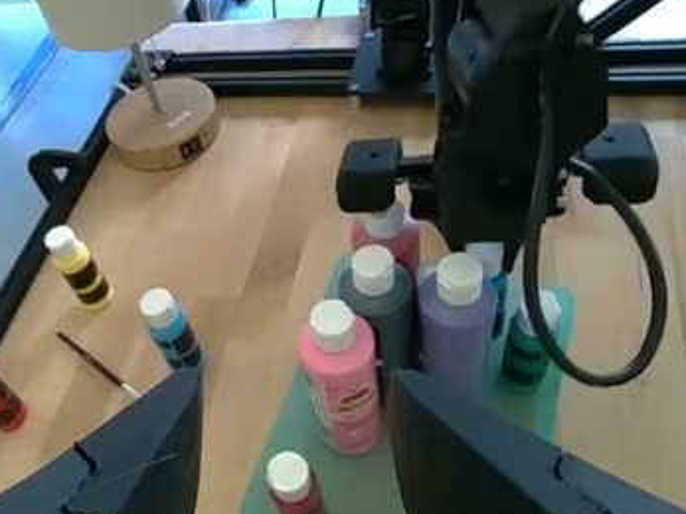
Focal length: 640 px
Let me know the depth of pixel x=477, y=509.
=> Pixel x=477, y=509 lies at roughly 3.0 inches from the camera.
Work out how far pixel x=416, y=259 is from the camera's viewpoint.
=> Measured from the camera, pixel x=416, y=259 is 18.4 inches away.
Determine whether pixel x=327, y=499 is positioned farther from the camera than pixel x=629, y=30. Write 1 for yes and 0 for no.
=> 0
Is pixel x=58, y=337 set back farther from the camera than pixel x=453, y=435? Write 1 for yes and 0 for no.
=> 1
How far back from the lens is pixel x=669, y=52?
=> The camera sees pixel x=669, y=52 at a depth of 30.1 inches.
Estimate the distance that separates pixel x=477, y=509 and pixel x=58, y=337.
=> Measured in 3D, the distance from pixel x=477, y=509 to pixel x=58, y=337 is 24.1 inches.
I need the actual distance from pixel x=416, y=259 to pixel x=453, y=435, not the on-screen one.
=> The segment joining pixel x=416, y=259 and pixel x=453, y=435 has a length of 15.2 inches.
